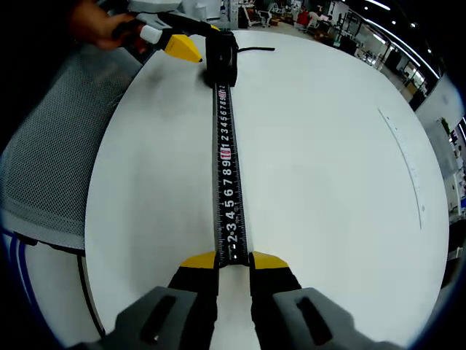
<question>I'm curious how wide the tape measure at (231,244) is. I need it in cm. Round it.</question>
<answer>2 centimeters</answer>
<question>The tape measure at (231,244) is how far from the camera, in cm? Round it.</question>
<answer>11 centimeters</answer>
